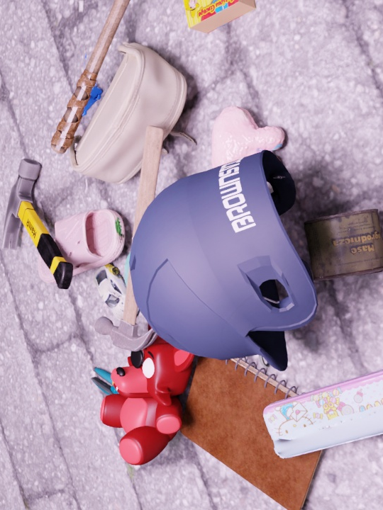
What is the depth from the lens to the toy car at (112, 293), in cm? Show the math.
Opposite edges: (126, 259), (117, 321)
Actual size across the line of sight: about 10.2 cm
Size in pixels = sqrt((126 - 117)^2 + (321 - 259)^2) = 63 px
Focal length: about 650 px
Distance from the camera = focal length * actual size / size in pixels = 650 * 10.2 / 63 = 105.2 cm
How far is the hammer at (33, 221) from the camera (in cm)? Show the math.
Opposite edges: (23, 158), (64, 289)
Actual size across the line of sight: about 23.1 cm
Size in pixels = sqrt((64 - 23)^2 + (289 - 158)^2) = 137 px
Distance from the camera = focal length * actual size / size in pixels = 650 * 23.1 / 137 = 109.6 cm
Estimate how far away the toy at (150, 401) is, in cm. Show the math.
Opposite edges: (144, 347), (144, 464)
Actual size across the line of sight: about 17.7 cm
Size in pixels = 464 - 347 = 117 px
Distance from the camera = focal length * actual size / size in pixels = 650 * 17.7 / 117 = 98.3 cm
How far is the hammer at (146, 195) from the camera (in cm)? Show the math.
Opposite edges: (147, 127), (138, 351)
Actual size across the line of sight: about 32.0 cm
Size in pixels = sqrt((147 - 138)^2 + (351 - 127)^2) = 224 px
Distance from the camera = focal length * actual size / size in pixels = 650 * 32.0 / 224 = 92.9 cm
